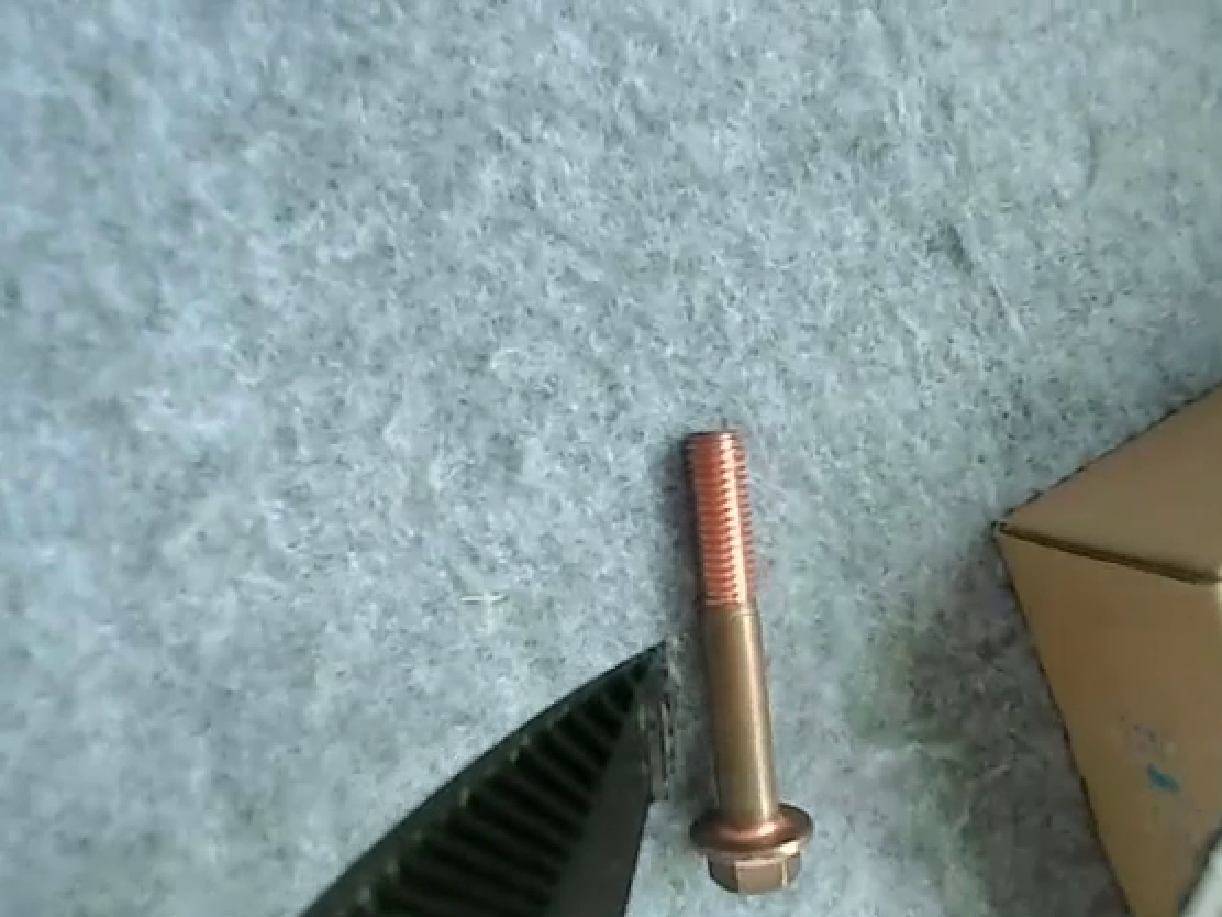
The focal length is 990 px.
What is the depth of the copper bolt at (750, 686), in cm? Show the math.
True span ≈ 6.1 cm
Edge pixels: (749, 513), (752, 891)
Span in the image = √((752 - 749)² + (891 - 513)²) = 378 px
Depth = focal length · true span / span in the image = 990 · 6.1 / 378 = 16.0 cm
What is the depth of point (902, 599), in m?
0.179
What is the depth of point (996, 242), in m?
0.177
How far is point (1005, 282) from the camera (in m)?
0.179
